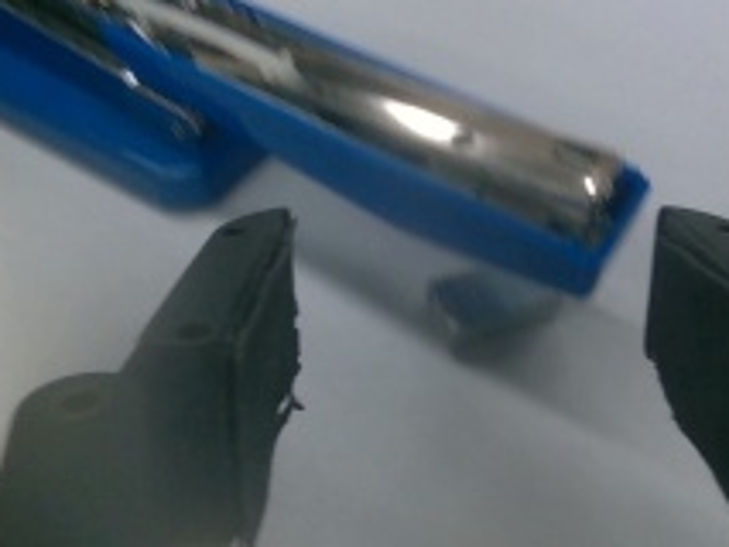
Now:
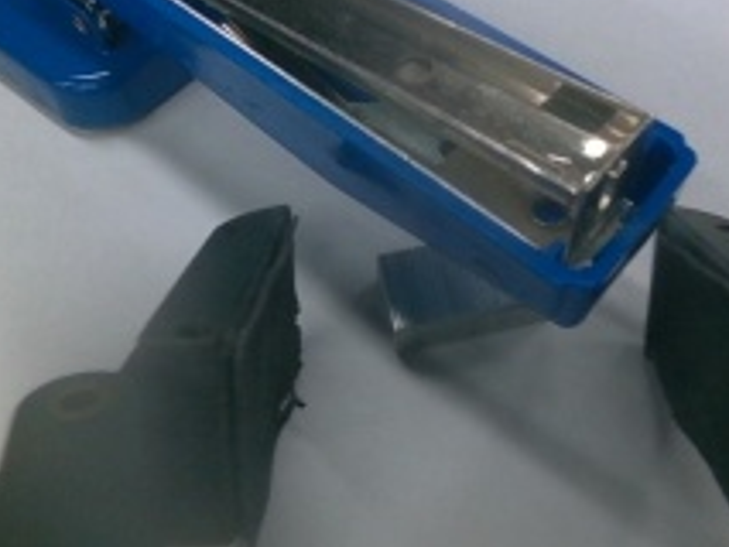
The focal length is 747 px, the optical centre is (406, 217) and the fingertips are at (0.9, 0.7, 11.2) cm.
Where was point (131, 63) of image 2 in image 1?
[216, 157]
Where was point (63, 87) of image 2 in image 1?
[165, 178]
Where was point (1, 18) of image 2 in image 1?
[107, 133]
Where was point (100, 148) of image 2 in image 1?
[188, 224]
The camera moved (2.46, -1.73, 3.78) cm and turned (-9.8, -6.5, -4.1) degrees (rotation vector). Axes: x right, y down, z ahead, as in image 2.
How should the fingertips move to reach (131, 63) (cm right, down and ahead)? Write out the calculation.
Same point in image 1: (216, 157)
Lens distortion: small
With the camera's turn undone = (216, 157) rotated by (9.8, 6.5, 4.1) degrees = (309, 17)
Parallax in x = 309 - 131 = 178 px
Pixels from centre = 309 - 406 = -97 px
Depth = (focal length * move right - pixels from centre * move ahead) / parallax = (747 * 2.46 - (-97) * 3.78) / 178 = (1837.62 - (-366.66)) / 178 = 2204.28 / 178 = 12.4 cm
Right of the camera = (x - centre x) * depth / focal length = (131 - 406) * 12.4 / 747 = -4.6 cm
Down from the camera = (y - centre y) * depth / focal length = (63 - 217) * 12.4 / 747 = -2.6 cm
Offset = (right, down, depth) - fingertips = (-4.6, -2.6, 12.4) - (0.9, 0.7, 11.2) = (-5.5, -3.3, 1.2) cm
If I closed now, would that point be between the fingertips? no
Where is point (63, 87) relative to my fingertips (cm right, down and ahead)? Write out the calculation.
Same point in image 1: (165, 178)
Lens distortion: small
With the camera's turn undone = (165, 178) rotated by (9.8, 6.5, 4.1) degrees = (259, 36)
Parallax in x = 259 - 63 = 196 px
Pixels from centre = 259 - 406 = -147 px
Depth = (focal length * move right - pixels from centre * move ahead) / parallax = (747 * 2.46 - (-147) * 3.78) / 196 = (1837.62 - (-555.66)) / 196 = 2393.28 / 196 = 12.2 cm
Right of the camera = (x - centre x) * depth / focal length = (63 - 406) * 12.2 / 747 = -5.6 cm
Down from the camera = (y - centre y) * depth / focal length = (87 - 217) * 12.2 / 747 = -2.1 cm
Offset = (right, down, depth) - fingertips = (-5.6, -2.1, 12.2) - (0.9, 0.7, 11.2) = (-6.5, -2.8, 1.0) cm
If I closed now, would that point be between the fingertips? no
